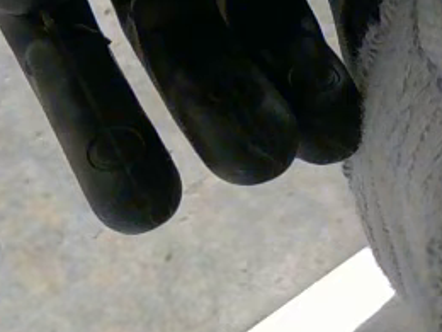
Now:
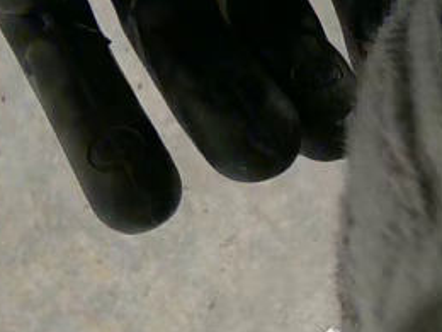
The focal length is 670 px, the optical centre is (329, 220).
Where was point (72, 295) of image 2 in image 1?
[12, 229]
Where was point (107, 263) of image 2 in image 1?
[55, 197]
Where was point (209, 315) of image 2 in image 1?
[165, 267]
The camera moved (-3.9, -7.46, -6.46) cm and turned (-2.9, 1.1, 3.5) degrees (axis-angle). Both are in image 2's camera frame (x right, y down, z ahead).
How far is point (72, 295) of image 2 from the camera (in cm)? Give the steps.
Match in image 1: (12, 229)
Lens distortion: small
Without the rotation = (12, 229) rotated by (2.9, -1.1, -3.5) degrees = (-4, 215)
Disparity in y = 215 − 295 = -80 px
Pixels from centre = 215 − 220 = -5 px
Depth = (focal length × move down − pixels from centre × move ahead) / disparity = (670 × (-7.46) − (-5) × (-6.46)) / (-80) = (-4998.2 − 32.3) / (-80) = -5030.5 / (-80) = 62.9 cm
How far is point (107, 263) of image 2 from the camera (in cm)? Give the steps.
Match in image 1: (55, 197)
Lens distortion: small
Without the rotation = (55, 197) rotated by (2.9, -1.1, -3.5) degrees = (37, 180)
Disparity in y = 180 − 263 = -83 px
Pixels from centre = 180 − 220 = -40 px
Depth = (focal length × move down − pixels from centre × move ahead) / disparity = (670 × (-7.46) − (-40) × (-6.46)) / (-83) = (-4998.2 − 258.4) / (-83) = -5256.6 / (-83) = 63.3 cm
